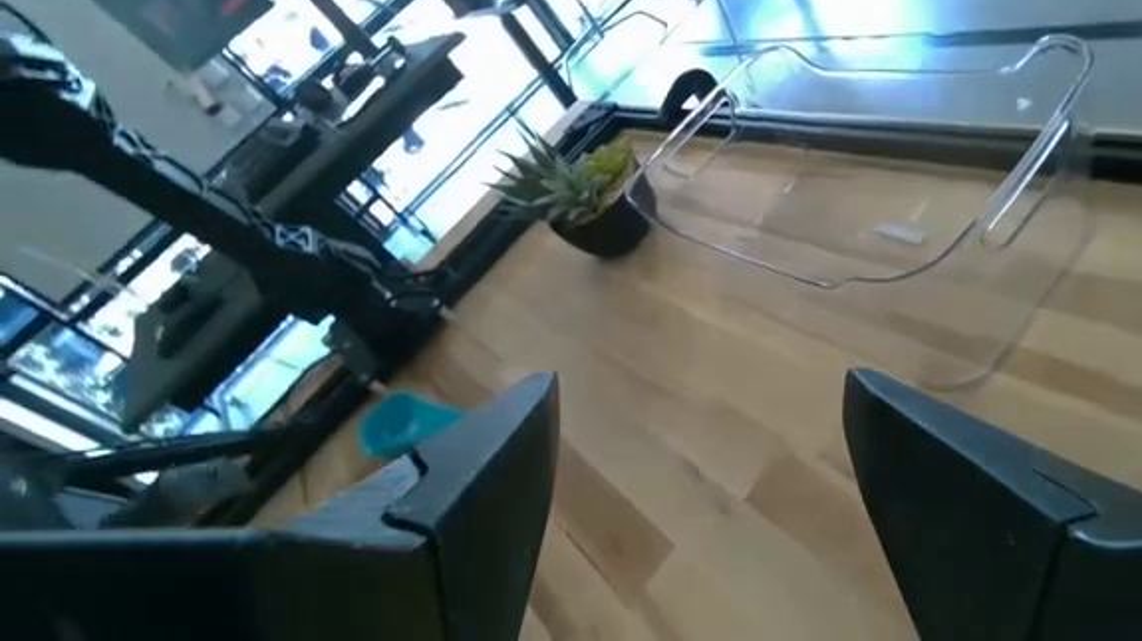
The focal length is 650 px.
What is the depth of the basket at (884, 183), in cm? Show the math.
Physical size ~ 34.0 cm
Edges: (657, 225), (1086, 210)
Size in pixels = sqrt((1086 - 657)**2 + (225 - 210)**2) = 429 px
Depth = focal length * physical size / size in pixels = 650 * 34.0 / 429 = 51.5 cm
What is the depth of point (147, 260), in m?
2.896
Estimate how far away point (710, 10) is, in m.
3.472
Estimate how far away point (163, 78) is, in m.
2.719
